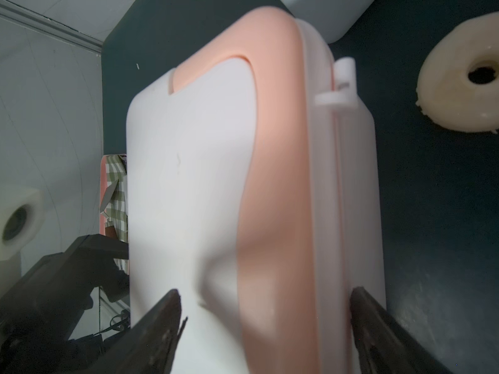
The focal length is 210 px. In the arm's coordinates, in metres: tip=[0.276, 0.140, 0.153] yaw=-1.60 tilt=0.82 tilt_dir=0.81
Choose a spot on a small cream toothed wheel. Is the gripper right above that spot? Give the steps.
Small cream toothed wheel: at (487, 73)
Where the gripper would land: (261, 303)
Gap right in the picture ~ 0.093 m
Gap up in the picture ~ 0.125 m
Picture right, in the arm's axes = (cos(yaw), sin(yaw)) = (cos(-1.60), sin(-1.60)) = (-0.029, -1.000)
Picture up, in the arm's axes = (-sin(yaw), cos(yaw)) = (1.000, -0.029)
Move = gap right * picture right + gap up * picture up = 0.093 * (-0.029, -1.000) + 0.125 * (1.000, -0.029) = (0.122, -0.097) m
Target = tip + move = (0.276, 0.140) + (0.122, -0.097) = (0.398, 0.043) m
Distance to move = sqrt(0.122**2 + (-0.097)**2) = 0.156 m
Lined up (within 0.02 m)? 0.156 >= 0.02, so no
